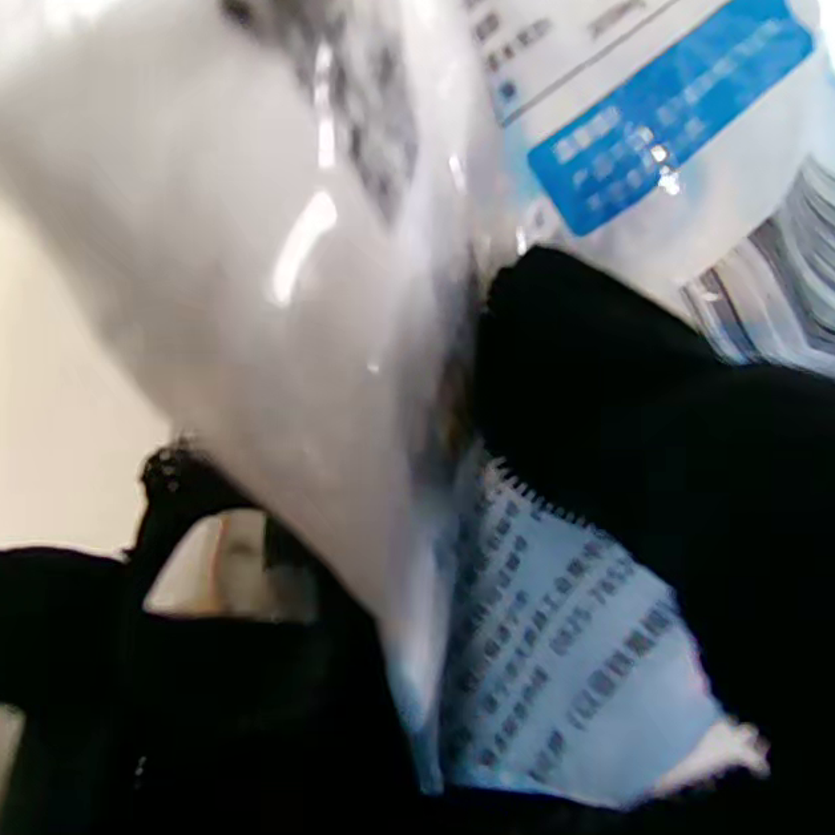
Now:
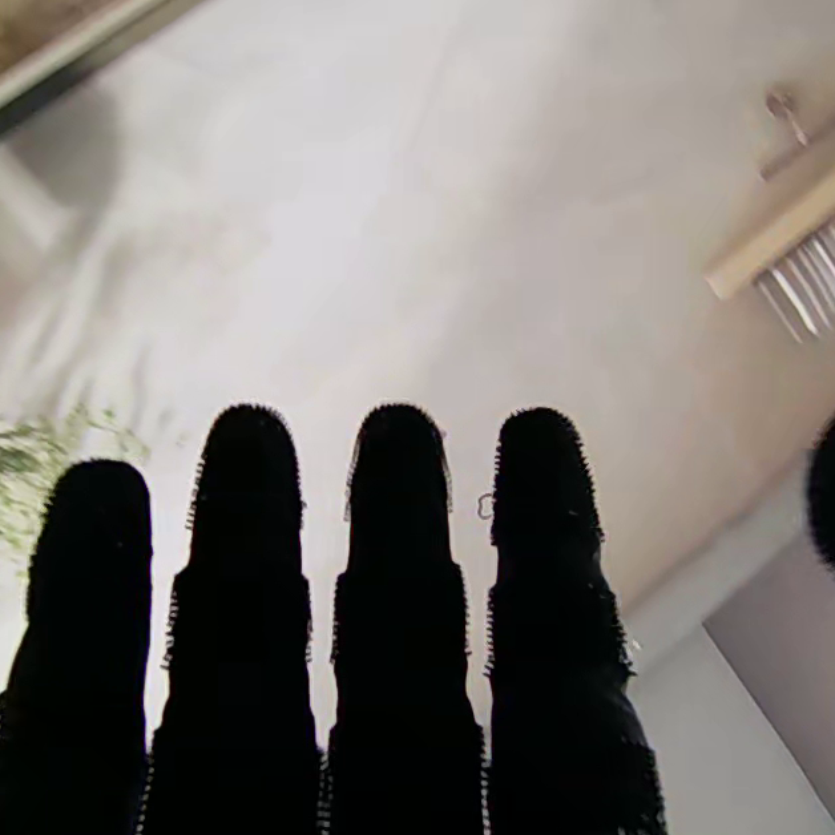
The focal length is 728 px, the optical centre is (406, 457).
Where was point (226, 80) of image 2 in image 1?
out of view
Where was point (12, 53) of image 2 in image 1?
out of view
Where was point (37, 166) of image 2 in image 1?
out of view
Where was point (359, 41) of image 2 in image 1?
out of view
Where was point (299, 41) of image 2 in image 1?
out of view
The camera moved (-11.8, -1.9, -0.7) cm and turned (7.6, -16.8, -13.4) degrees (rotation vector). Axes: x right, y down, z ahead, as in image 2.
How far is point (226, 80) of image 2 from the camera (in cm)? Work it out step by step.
Match in image 1: out of view, so can't triangulate
Estimated depth ≈ 56.1 cm
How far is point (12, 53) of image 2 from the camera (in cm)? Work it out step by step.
Match in image 1: out of view, so can't triangulate
Estimated depth ≈ 42.2 cm
